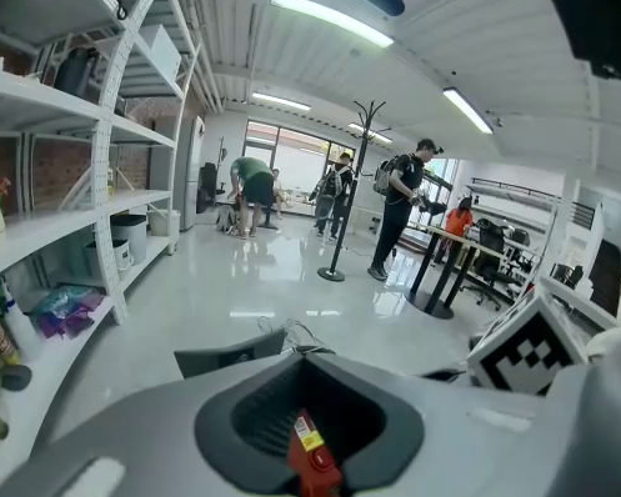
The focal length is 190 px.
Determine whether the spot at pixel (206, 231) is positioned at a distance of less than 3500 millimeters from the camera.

yes

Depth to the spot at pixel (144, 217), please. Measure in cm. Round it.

Estimated at 94 centimeters.

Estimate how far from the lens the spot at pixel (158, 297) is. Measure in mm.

About 951 millimeters.

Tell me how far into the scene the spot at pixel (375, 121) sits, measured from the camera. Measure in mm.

It's roughly 3575 millimeters from the lens.

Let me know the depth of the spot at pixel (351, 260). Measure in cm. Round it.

That's 257 centimeters.

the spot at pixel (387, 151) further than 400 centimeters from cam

yes

